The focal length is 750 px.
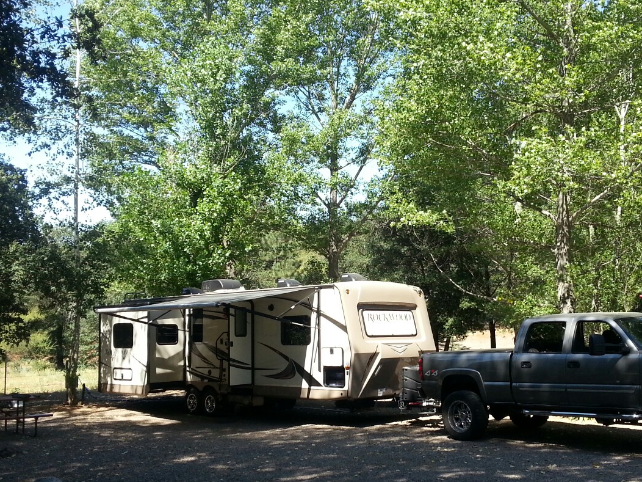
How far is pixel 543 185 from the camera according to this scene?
591 inches

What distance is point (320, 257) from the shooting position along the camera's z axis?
4939 centimetres

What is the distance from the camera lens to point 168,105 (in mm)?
29696

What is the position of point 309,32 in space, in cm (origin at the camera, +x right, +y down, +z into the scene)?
(-39, -782, 2883)

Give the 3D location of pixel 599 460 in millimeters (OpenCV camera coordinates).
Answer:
(3599, 2838, 9263)

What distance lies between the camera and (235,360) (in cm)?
1585

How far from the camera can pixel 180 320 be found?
56.3ft

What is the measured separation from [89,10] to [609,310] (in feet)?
46.7

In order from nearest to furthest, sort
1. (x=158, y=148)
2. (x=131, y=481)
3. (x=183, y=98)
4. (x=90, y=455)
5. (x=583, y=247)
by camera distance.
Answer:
(x=131, y=481)
(x=90, y=455)
(x=583, y=247)
(x=183, y=98)
(x=158, y=148)

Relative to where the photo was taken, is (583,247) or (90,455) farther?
(583,247)

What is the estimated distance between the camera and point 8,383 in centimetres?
3084

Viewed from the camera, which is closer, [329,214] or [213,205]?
[213,205]

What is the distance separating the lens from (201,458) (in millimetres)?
10637

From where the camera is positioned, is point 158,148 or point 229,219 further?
point 158,148

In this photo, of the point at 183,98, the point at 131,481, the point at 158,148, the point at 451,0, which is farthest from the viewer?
the point at 158,148

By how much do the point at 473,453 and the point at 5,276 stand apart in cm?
1318

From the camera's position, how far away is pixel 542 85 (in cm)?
1409

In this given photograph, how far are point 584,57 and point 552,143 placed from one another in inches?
91.9

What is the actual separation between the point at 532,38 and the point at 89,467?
1286 cm

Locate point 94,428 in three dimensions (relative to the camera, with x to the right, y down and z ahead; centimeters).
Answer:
(-444, 370, 1493)

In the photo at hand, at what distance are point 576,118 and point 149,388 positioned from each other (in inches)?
449

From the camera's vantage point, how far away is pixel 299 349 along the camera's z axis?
1463 centimetres

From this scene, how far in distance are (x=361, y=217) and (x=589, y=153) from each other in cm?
1545
